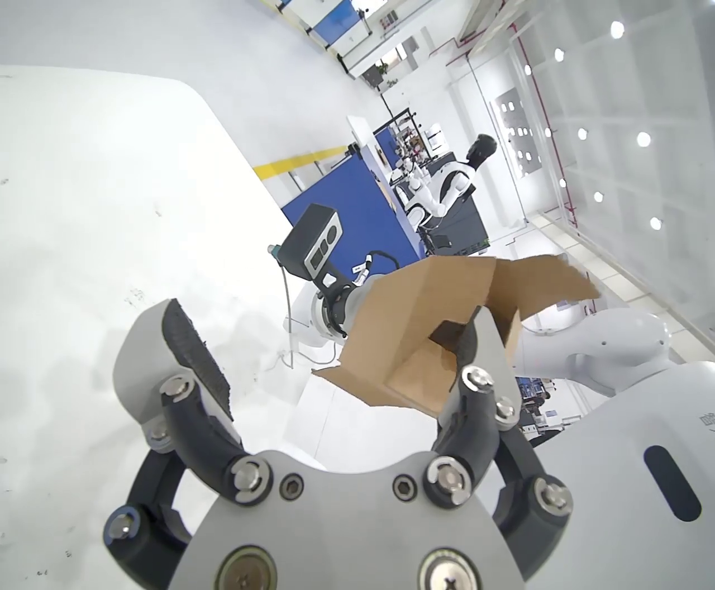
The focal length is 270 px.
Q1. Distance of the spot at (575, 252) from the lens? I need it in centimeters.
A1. 552.0

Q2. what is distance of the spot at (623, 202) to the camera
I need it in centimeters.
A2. 440.7

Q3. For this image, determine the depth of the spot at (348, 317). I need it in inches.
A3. 11.4

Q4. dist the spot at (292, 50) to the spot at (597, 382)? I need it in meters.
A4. 4.991

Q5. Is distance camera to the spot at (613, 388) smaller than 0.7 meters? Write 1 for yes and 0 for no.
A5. 1

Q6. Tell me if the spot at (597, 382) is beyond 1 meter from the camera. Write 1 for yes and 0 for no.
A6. 0

